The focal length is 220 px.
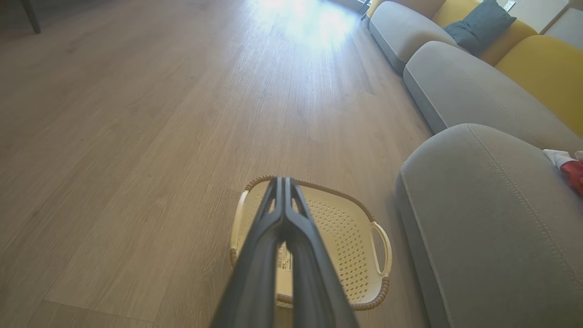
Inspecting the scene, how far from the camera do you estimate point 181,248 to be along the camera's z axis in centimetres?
47.0

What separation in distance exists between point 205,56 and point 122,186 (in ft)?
2.41

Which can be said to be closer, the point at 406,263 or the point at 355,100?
the point at 406,263

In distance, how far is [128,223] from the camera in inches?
18.47

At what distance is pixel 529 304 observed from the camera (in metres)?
0.32

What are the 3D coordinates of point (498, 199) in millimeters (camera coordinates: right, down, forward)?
(411, 84, 422)

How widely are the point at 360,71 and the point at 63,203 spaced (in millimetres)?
1572

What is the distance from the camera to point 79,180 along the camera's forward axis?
494 mm

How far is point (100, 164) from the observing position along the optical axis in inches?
21.09

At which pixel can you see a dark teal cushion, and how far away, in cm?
[483, 23], 146.1 cm

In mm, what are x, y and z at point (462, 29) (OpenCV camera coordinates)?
(1266, -943, 1575)

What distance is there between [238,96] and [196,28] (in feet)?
1.99

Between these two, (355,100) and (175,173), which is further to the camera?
(355,100)

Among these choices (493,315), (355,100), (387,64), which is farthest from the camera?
(387,64)

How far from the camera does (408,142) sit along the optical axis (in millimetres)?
1085

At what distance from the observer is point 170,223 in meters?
0.50

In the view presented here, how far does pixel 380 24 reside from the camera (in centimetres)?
200.5

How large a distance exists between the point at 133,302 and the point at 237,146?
46.0 cm
